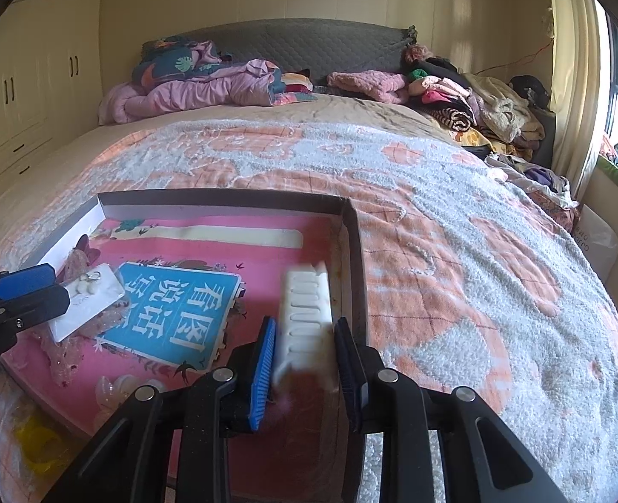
What's the z-distance of the surface at x=316, y=389 from the camera (cm)?
Answer: 12.8
For my depth test, please say which of the surface at x=446, y=69 and the surface at x=282, y=156 is the farther object.
Answer: surface at x=446, y=69
The surface at x=106, y=292: how much farther than the surface at x=208, y=404 (cm)?
Answer: 7.5
